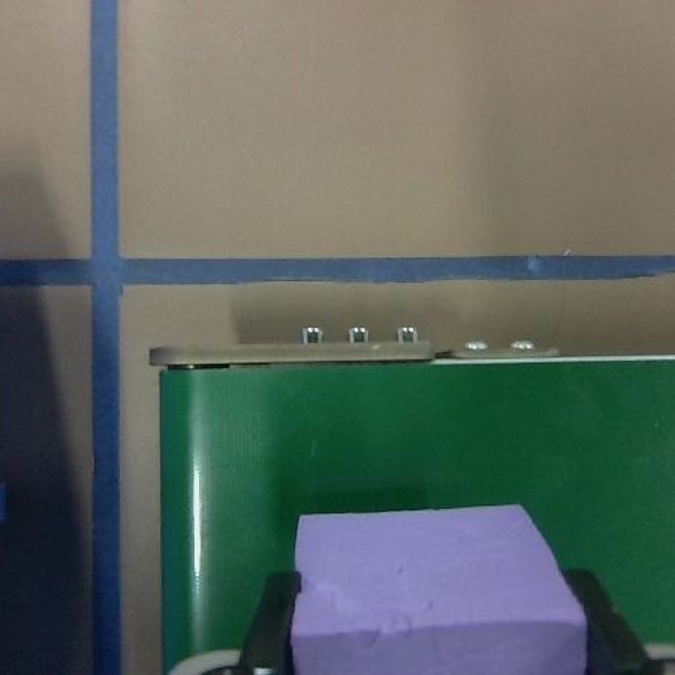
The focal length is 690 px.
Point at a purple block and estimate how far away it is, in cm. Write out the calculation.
Location: (440, 614)
Edge pixels: (295, 612), (581, 612)
Span in the image = 581 - 295 = 286 px
Physical span: about 5.6 cm
Distance from the camera = focal length * physical span / span in the image = 690 * 5.6 / 286 = 13.5 cm
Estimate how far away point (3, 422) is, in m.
0.254
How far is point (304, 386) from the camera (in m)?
0.196
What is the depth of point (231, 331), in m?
0.263
